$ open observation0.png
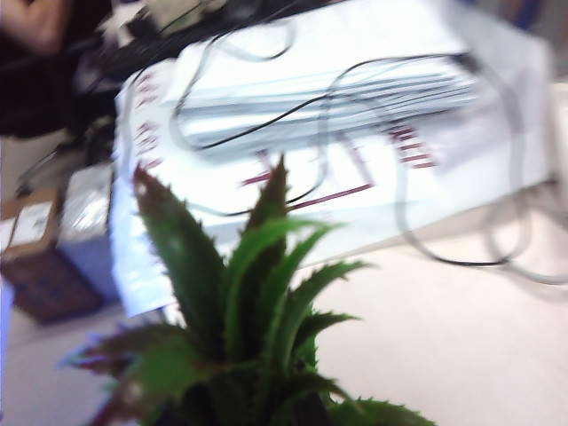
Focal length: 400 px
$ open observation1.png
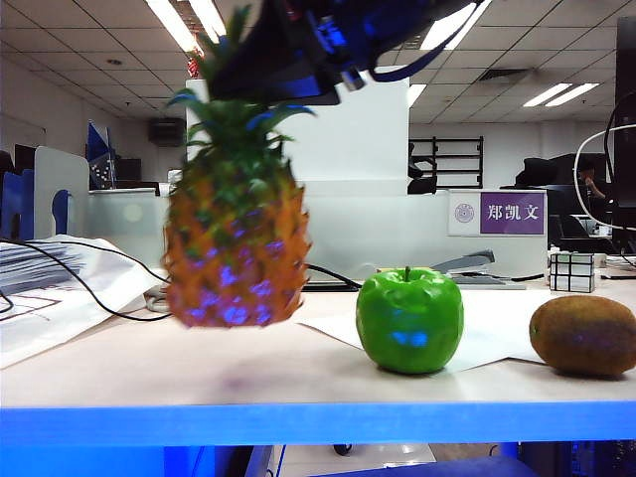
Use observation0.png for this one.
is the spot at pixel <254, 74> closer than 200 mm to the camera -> No
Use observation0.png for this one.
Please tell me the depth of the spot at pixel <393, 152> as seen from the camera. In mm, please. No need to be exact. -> The z-distance from the camera to the spot at pixel <393, 152> is 411 mm.
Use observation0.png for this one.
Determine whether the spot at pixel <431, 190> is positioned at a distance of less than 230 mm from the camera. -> No
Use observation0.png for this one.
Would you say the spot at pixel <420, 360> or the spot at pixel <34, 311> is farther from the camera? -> Seen from the camera, of the spot at pixel <420, 360> and the spot at pixel <34, 311> the further one is the spot at pixel <34, 311>.
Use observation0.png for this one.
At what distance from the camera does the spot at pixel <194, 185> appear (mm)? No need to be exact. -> Relative to the camera, the spot at pixel <194, 185> sits at a depth of 418 mm.
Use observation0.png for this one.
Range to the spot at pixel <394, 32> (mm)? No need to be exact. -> The camera's distance to the spot at pixel <394, 32> comes out to 479 mm.
